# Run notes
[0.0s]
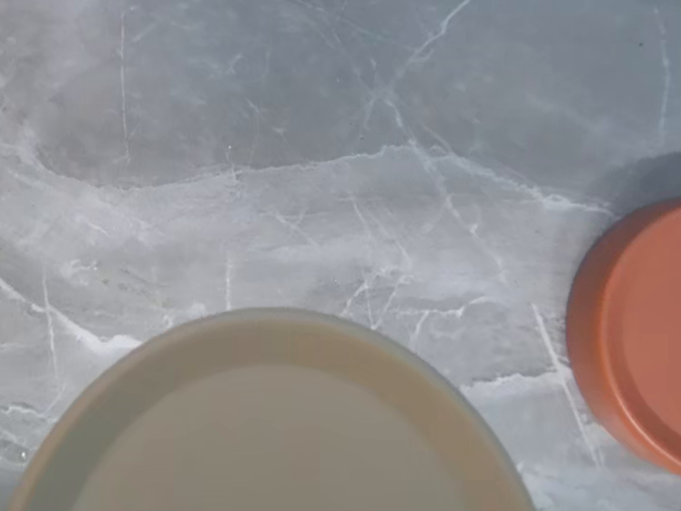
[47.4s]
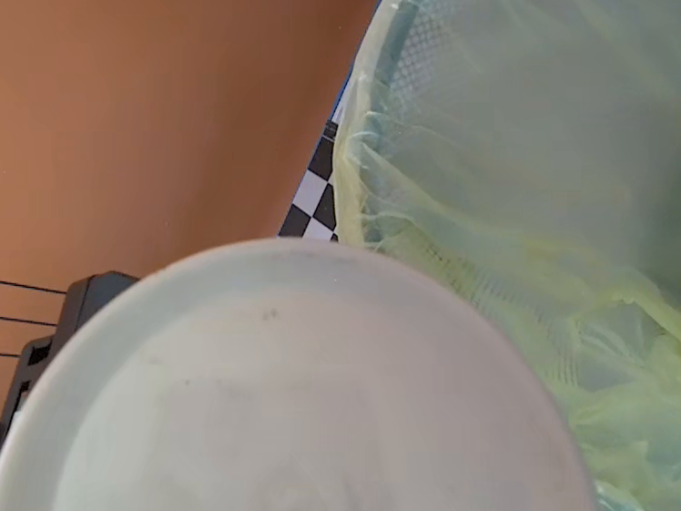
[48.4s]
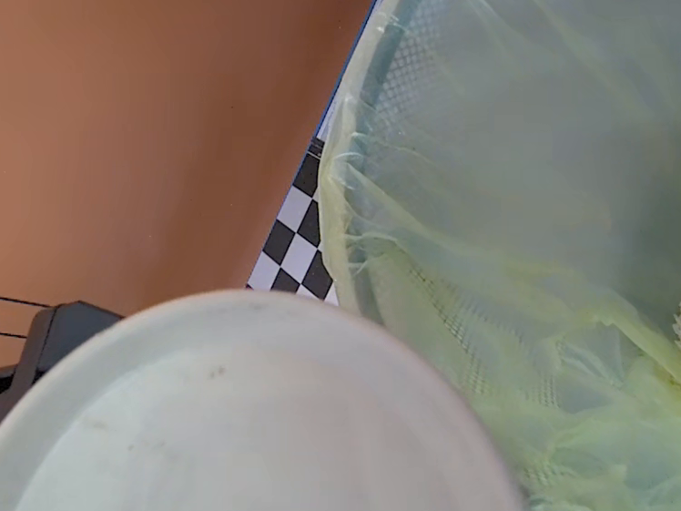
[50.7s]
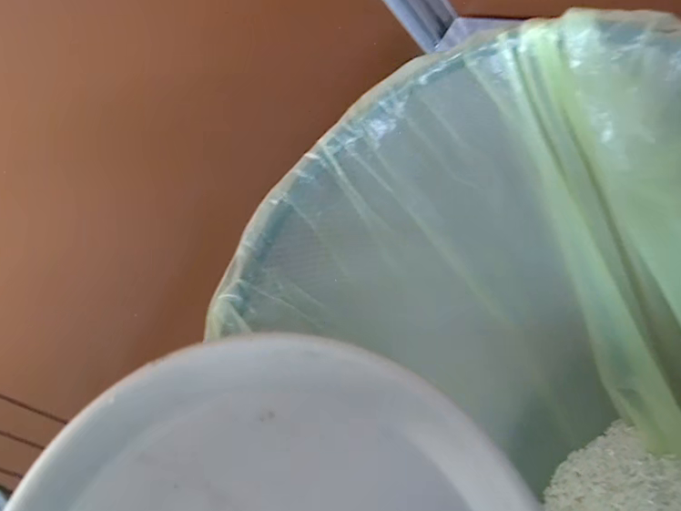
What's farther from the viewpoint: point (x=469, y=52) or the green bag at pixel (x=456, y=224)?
The green bag at pixel (x=456, y=224), by depth.
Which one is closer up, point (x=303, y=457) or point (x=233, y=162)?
Point (x=303, y=457), by the look of it.
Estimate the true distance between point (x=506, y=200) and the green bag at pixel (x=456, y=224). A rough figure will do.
Estimated: 3 cm.
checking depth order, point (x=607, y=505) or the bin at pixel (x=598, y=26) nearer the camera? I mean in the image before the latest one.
The nearer one is point (x=607, y=505).
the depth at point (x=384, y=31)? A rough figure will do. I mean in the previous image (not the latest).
Depth: 26 cm.
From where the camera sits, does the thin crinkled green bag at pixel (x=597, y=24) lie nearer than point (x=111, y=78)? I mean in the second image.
Yep
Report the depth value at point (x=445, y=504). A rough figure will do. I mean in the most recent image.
I'd estimate 9 cm.
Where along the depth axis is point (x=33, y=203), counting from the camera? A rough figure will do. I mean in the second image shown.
55 cm.
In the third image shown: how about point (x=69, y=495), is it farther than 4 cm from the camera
Yep
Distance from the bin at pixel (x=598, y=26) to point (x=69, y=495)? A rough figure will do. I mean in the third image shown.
Best guess: 27 cm.
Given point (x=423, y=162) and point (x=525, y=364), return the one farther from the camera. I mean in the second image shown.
Point (x=423, y=162) sits farther back.
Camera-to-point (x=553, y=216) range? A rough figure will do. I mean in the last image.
The camera is 31 cm from point (x=553, y=216).
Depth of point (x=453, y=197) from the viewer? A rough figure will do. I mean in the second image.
Somewhere near 27 cm.
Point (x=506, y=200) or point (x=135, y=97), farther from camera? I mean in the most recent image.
Point (x=135, y=97) sits farther back.
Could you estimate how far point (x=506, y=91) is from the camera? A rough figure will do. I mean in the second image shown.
About 28 cm.
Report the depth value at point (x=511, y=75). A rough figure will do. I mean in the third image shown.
28 cm, roughly.
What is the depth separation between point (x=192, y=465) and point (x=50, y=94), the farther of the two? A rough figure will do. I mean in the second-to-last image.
44 cm behind.
